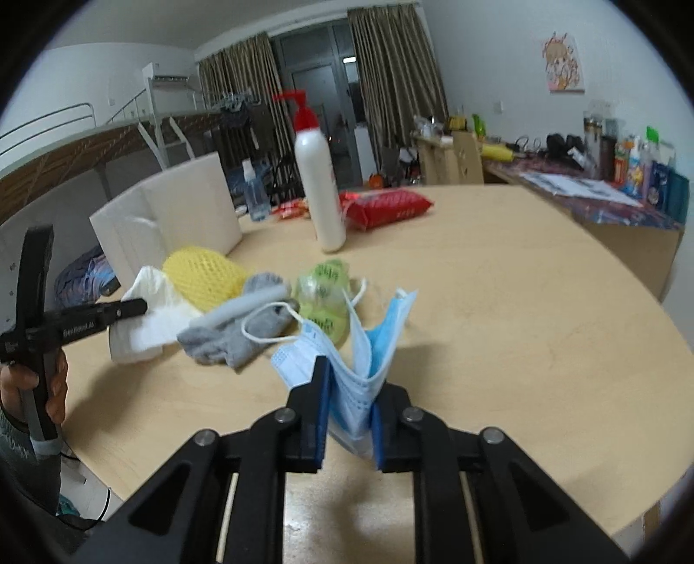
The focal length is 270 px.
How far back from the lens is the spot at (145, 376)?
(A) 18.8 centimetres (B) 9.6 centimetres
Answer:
(A)
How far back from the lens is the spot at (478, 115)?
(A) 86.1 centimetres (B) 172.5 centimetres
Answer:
(B)
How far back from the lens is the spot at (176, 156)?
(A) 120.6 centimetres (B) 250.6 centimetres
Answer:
(B)
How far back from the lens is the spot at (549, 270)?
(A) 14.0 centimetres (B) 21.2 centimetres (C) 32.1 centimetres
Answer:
(B)
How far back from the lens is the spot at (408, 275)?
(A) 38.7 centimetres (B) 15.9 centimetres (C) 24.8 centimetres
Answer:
(C)
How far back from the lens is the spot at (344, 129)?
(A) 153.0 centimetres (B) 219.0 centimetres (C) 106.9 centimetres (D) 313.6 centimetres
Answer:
(D)
